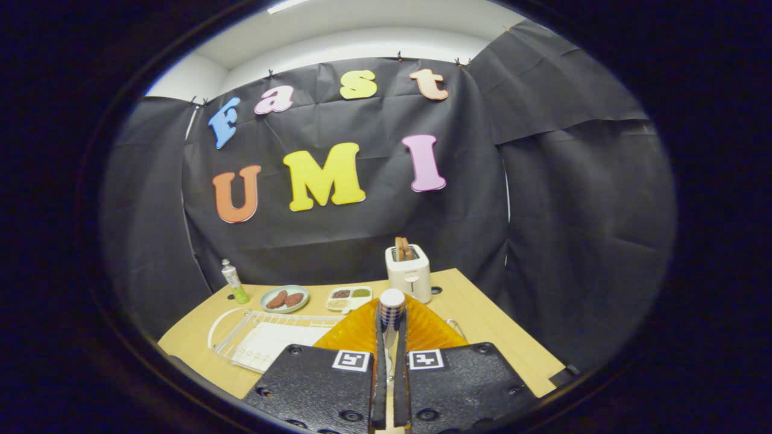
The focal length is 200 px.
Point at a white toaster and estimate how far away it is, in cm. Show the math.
Pixel: (408, 272)
Edge pixels: (388, 276), (429, 272)
Size in the image = sqrt((429 - 388)**2 + (276 - 272)**2) = 41 px
Physical size ~ 11.8 cm
Depth = focal length * physical size / size in the image = 200 * 11.8 / 41 = 57.6 cm
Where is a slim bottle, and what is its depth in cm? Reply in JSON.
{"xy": [229, 270], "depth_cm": 49.6}
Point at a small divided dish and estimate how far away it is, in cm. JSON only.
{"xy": [347, 297], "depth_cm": 62.4}
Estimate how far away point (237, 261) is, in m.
0.75
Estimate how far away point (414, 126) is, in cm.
81.7
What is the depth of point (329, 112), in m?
0.74
